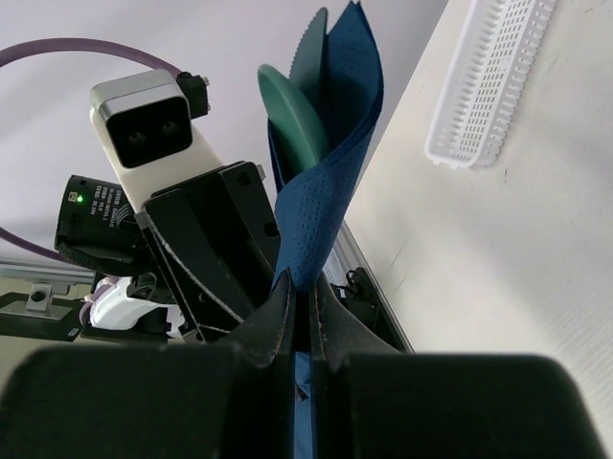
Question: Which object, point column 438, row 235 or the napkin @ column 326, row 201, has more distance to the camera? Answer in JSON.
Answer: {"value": "point column 438, row 235"}

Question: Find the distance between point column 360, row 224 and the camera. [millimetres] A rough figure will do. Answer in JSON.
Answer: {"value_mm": 745}

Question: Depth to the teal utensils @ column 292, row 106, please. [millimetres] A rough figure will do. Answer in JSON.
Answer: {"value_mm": 105}

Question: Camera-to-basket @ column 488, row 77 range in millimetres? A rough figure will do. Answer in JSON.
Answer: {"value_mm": 488}

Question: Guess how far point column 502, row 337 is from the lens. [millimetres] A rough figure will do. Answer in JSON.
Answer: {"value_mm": 412}

